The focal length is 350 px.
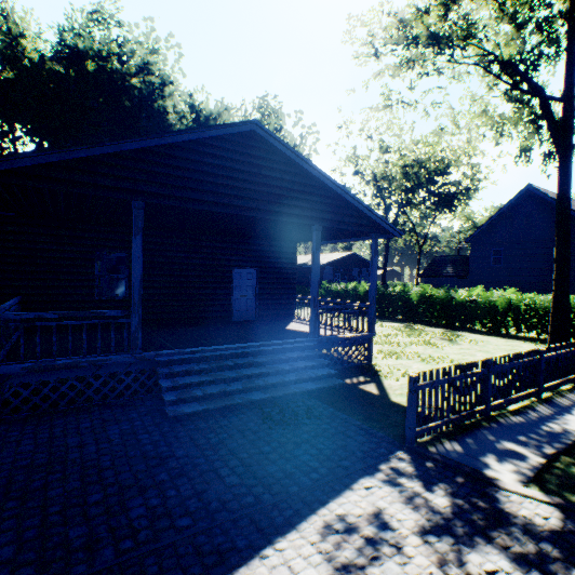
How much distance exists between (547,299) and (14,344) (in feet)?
72.1

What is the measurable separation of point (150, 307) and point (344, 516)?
34.2 ft

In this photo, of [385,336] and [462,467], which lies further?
[385,336]

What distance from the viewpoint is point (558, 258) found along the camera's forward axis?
15.2m

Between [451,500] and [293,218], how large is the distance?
24.5ft

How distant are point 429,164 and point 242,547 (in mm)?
55937

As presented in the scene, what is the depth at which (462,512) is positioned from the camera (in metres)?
4.24

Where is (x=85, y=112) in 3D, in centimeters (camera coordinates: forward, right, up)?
(3502, -2011, 1745)

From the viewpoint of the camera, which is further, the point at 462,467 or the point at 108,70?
the point at 108,70

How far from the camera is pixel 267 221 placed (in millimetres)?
9874

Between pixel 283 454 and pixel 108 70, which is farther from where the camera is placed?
pixel 108 70

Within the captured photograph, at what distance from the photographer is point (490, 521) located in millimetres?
4095

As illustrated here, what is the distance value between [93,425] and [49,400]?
1268mm

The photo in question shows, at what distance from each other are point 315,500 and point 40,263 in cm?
1089

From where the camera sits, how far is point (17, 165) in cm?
618

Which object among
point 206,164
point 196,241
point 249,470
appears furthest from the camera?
point 196,241

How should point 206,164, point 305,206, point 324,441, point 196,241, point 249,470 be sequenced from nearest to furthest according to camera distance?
point 249,470 < point 324,441 < point 206,164 < point 305,206 < point 196,241

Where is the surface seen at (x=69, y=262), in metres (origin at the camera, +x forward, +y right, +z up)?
(11.34, -7.03, 0.82)

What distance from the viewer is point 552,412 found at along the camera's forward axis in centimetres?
753

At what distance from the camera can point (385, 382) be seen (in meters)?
9.80

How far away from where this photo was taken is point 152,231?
498 inches

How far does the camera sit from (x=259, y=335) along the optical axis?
11195 millimetres

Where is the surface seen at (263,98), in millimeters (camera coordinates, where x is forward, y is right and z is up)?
(43294, -3002, 23576)
